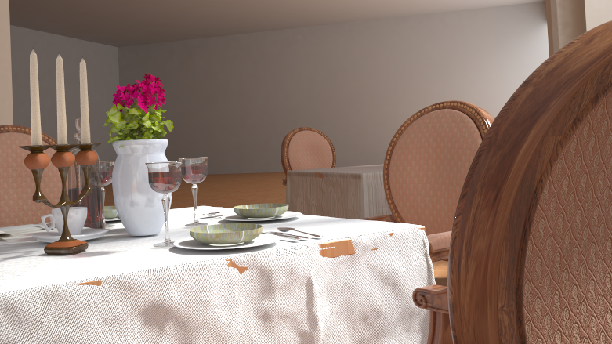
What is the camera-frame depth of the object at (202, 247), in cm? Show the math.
Edge pixels: (175, 246), (279, 239)
Physical size across the view ≈ 16.6 cm
Size in the image = √((279 - 175)² + (246 - 239)²) = 104 px
Focal length ≈ 690 px
Distance from the camera = focal length × physical size / size in the image = 690 × 16.6 / 104 = 110.1 cm
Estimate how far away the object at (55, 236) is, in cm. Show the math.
Edge pixels: (32, 236), (109, 230)
Physical size across the view ≈ 13.9 cm
Size in the image = √((109 - 32)² + (236 - 230)²) = 77 px
Distance from the camera = focal length × physical size / size in the image = 690 × 13.9 / 77 = 124.6 cm
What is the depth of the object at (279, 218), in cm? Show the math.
Edge pixels: (221, 219), (301, 214)
Physical size across the view ≈ 16.8 cm
Size in the image = √((301 - 221)² + (219 - 214)²) = 80 px
Distance from the camera = focal length × physical size / size in the image = 690 × 16.8 / 80 = 144.9 cm
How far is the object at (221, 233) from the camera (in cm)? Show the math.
Edge pixels: (190, 233), (261, 233)
Physical size across the view ≈ 11.4 cm
Size in the image = 261 - 190 = 71 px
Distance from the camera = focal length × physical size / size in the image = 690 × 11.4 / 71 = 110.8 cm
